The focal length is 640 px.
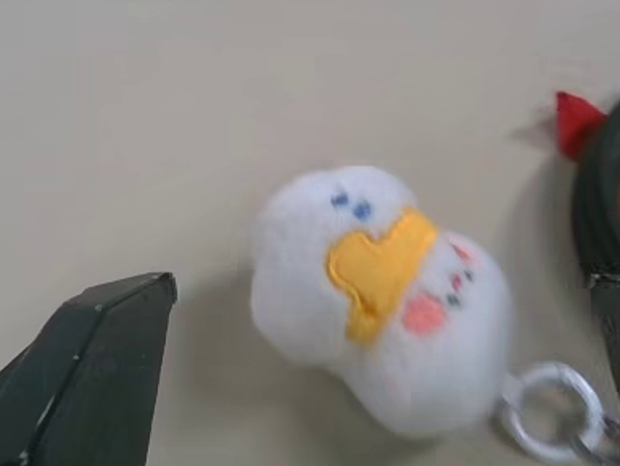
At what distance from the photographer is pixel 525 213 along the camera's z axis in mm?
203

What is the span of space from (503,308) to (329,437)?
0.052 m

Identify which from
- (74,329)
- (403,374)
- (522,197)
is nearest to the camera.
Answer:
(74,329)

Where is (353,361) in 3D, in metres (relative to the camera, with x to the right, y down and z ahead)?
(0.010, 0.029, 0.139)

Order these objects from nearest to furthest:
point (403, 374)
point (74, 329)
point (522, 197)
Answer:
point (74, 329) < point (403, 374) < point (522, 197)

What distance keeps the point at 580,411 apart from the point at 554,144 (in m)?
0.107

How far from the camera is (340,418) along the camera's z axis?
0.518ft

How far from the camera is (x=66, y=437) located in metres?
0.064

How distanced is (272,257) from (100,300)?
6.8cm

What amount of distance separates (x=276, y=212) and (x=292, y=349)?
3.2cm

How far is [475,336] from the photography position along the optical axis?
136mm

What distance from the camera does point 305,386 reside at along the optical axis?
6.43 inches

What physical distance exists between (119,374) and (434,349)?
74 millimetres

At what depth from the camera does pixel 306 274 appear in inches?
5.55

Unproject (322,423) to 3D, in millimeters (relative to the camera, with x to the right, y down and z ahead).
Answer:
(3, 47, 157)

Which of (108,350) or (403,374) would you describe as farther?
(403,374)

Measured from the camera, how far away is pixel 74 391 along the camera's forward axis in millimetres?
66

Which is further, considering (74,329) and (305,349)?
(305,349)

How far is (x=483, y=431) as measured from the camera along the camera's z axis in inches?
6.01

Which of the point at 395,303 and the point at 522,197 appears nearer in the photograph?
the point at 395,303

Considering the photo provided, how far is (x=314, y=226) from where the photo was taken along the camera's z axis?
0.144m

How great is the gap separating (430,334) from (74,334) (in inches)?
3.19

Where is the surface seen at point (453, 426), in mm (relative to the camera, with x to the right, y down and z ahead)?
(32, 42, 137)
